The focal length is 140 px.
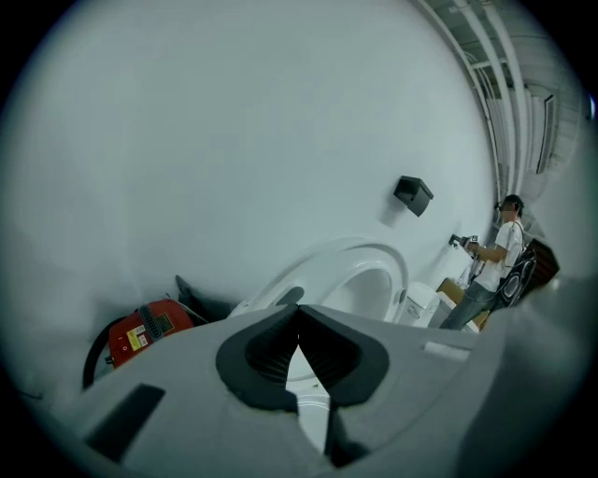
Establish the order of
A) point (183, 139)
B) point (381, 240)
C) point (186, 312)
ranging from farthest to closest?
point (381, 240), point (186, 312), point (183, 139)

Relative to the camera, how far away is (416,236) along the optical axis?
2.514 feet

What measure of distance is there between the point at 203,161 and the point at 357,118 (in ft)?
1.753

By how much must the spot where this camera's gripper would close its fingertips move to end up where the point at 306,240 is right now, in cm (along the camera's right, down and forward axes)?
(1.9, -3.8, 44.2)

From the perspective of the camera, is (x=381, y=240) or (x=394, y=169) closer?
(x=394, y=169)

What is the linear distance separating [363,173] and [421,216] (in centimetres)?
55.5

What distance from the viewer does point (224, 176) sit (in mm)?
385

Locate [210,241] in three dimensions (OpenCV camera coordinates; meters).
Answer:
(-0.314, 0.017, 0.455)

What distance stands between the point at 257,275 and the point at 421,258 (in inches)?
47.29

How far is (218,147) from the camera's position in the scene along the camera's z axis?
34.2cm

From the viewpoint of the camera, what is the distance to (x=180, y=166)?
0.331 m

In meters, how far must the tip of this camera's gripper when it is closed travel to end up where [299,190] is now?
0.412

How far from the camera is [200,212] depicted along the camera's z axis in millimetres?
407

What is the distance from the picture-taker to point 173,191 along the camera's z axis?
0.352m

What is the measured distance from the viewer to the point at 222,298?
0.553m

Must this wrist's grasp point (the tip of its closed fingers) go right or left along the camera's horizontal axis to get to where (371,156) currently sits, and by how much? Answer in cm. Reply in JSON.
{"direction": "right", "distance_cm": 27.2}

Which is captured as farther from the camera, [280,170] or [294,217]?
[294,217]

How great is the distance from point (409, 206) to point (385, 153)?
0.250m

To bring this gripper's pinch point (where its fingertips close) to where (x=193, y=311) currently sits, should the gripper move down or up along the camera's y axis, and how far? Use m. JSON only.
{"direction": "down", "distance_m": 0.216}

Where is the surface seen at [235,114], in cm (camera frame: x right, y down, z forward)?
(-18.4, -35.5, 31.4)

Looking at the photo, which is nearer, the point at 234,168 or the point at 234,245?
the point at 234,168

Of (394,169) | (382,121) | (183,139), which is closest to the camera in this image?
(183,139)

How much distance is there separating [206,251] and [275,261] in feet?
0.863

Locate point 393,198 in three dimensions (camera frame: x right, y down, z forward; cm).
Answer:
(44.9, -18.1, 58.7)

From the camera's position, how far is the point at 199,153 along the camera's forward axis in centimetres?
33.3

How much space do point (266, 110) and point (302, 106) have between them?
111 millimetres

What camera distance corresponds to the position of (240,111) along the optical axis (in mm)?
314
